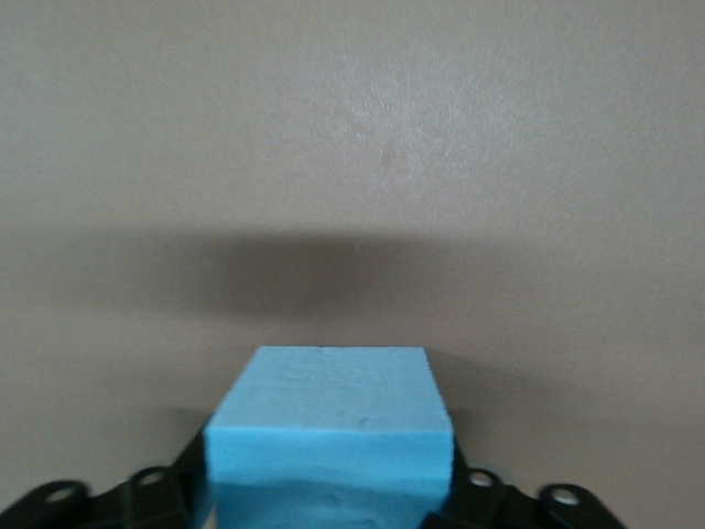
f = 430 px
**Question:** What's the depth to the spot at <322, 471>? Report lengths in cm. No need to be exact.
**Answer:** roughly 10 centimetres

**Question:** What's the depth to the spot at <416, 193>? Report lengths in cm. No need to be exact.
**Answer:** roughly 14 centimetres

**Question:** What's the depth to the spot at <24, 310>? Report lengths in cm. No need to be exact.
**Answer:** roughly 16 centimetres

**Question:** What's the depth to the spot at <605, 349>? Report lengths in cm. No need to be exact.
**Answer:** roughly 15 centimetres

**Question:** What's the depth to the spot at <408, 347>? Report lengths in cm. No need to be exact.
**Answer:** roughly 15 centimetres

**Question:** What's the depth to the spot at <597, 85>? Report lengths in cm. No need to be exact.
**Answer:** roughly 13 centimetres

